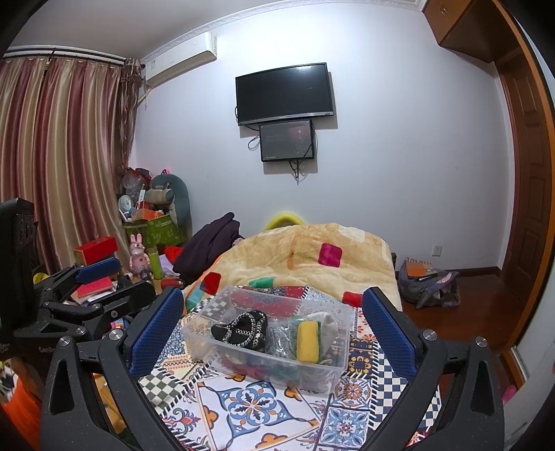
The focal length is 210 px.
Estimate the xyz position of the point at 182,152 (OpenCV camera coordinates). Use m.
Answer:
(-0.812, -0.711, 1.772)

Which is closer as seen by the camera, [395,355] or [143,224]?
[395,355]

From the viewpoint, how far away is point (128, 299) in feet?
0.370

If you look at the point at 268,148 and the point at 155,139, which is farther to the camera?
the point at 155,139

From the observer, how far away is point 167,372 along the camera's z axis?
0.275m

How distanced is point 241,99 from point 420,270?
179.0cm

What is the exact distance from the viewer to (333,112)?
127.8cm

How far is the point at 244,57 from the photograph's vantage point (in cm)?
137.5

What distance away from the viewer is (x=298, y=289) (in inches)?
23.38

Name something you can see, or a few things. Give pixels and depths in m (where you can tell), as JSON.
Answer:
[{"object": "clear plastic bin", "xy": [342, 364]}, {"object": "yellow sponge", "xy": [307, 342], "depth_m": 0.256}, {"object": "bag", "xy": [430, 284], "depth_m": 1.056}]

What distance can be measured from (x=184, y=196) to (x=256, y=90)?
108.9 centimetres

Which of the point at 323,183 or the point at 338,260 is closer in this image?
the point at 338,260

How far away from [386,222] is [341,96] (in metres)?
0.992

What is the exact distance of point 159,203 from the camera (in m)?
1.742

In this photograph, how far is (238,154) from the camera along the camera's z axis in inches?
64.42

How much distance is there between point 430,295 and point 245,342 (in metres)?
1.324

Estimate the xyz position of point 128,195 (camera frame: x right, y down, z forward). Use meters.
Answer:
(-1.417, -0.340, 1.776)

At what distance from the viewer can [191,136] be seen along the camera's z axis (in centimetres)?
170.3
